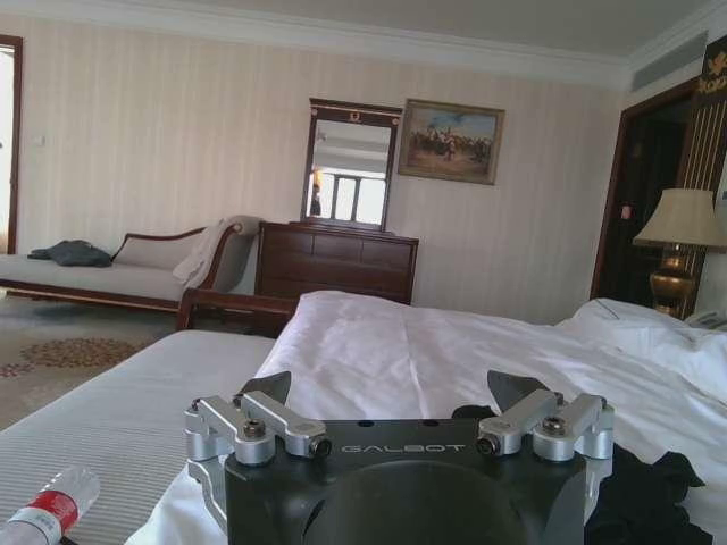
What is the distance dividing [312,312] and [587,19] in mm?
2999

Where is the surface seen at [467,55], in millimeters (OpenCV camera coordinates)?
(819, -1800, 3576)

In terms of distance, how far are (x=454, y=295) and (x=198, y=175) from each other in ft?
7.687

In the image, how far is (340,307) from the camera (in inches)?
60.79

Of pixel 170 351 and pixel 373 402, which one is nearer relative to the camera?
pixel 373 402

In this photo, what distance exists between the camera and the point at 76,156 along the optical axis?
3.632 metres

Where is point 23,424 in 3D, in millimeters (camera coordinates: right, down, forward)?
(-680, 289, 883)

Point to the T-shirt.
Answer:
[657, 501]

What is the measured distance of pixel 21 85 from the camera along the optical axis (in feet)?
11.711

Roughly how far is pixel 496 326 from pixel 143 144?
10.938ft

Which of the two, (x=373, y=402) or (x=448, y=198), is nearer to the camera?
(x=373, y=402)

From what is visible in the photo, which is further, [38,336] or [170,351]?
[38,336]

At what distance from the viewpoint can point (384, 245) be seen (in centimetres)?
325.7

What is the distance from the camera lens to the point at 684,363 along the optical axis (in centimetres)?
115.6

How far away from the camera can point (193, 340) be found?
5.152 feet

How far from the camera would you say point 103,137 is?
361.8 cm

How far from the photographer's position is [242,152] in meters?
3.638

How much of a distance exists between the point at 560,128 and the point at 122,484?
386.6 cm
